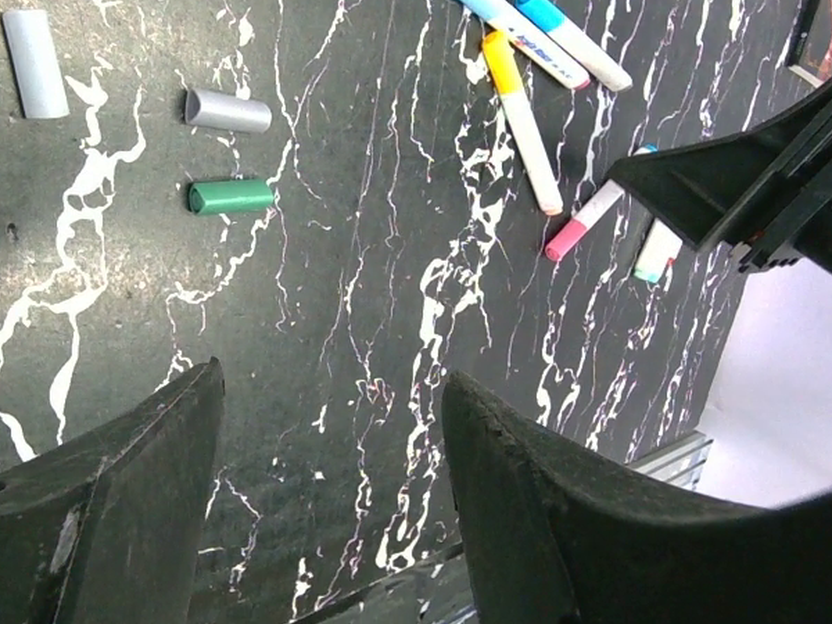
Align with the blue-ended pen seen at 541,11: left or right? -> right
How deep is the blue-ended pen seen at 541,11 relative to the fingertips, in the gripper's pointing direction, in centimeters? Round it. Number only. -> 23
